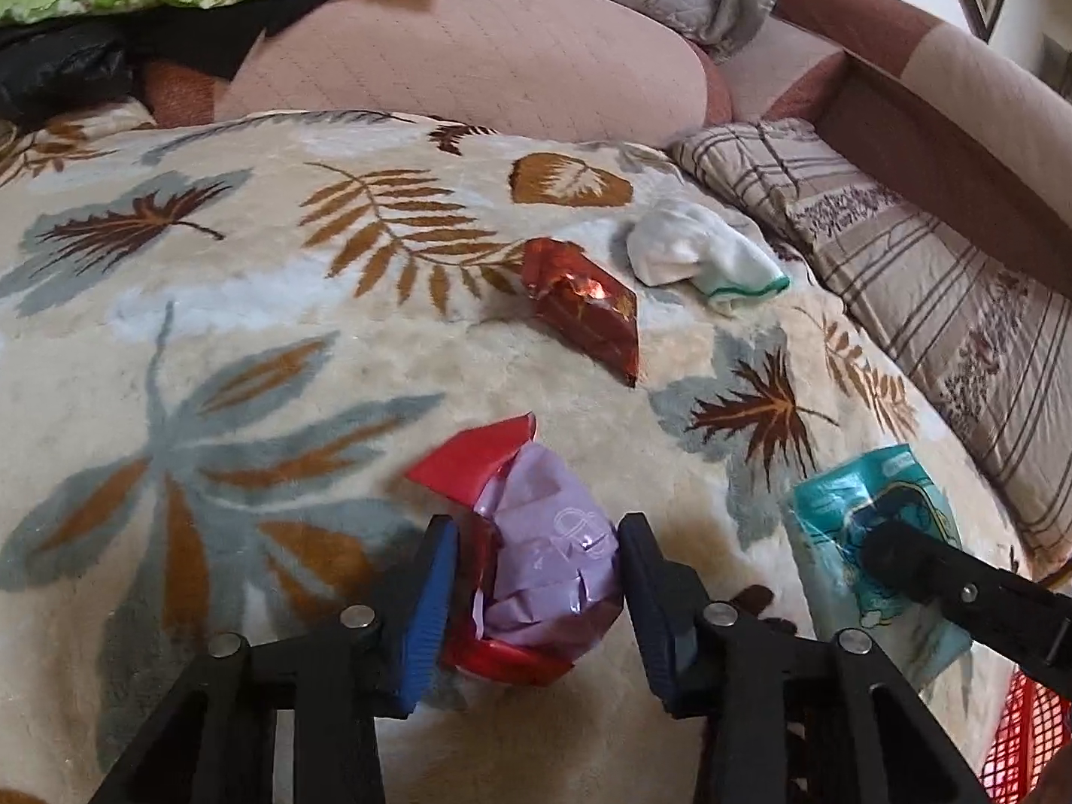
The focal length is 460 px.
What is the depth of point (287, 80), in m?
0.309
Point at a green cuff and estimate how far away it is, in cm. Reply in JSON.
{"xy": [742, 292], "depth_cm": 26.4}
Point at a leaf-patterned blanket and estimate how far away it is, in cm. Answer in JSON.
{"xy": [190, 389], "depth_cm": 12.3}
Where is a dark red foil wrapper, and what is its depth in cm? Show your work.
Pixel: (588, 307)
Edges: (522, 253), (639, 352)
Size in pixels = sqrt((639 - 522)^2 + (352 - 253)^2) = 153 px
Real size ≈ 7.0 cm
Distance from the camera = focal length * real size / size in pixels = 460 * 7.0 / 153 = 21.0 cm
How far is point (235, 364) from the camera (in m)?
0.138
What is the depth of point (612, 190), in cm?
38.3
